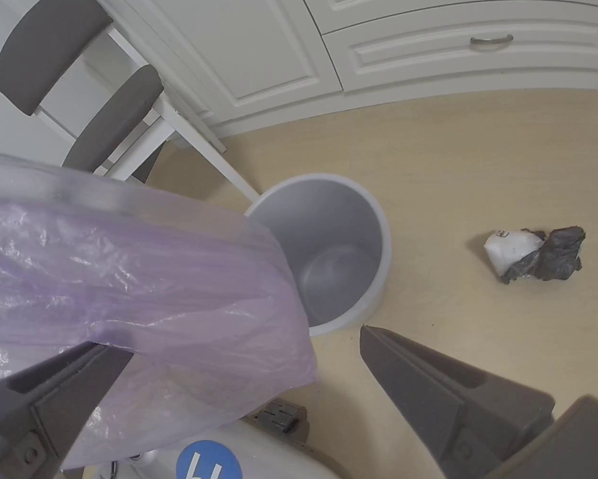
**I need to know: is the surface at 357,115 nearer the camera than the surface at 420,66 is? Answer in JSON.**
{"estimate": false}

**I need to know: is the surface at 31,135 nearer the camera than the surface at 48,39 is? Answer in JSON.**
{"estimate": false}

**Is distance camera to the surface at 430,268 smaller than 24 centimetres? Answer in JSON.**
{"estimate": false}

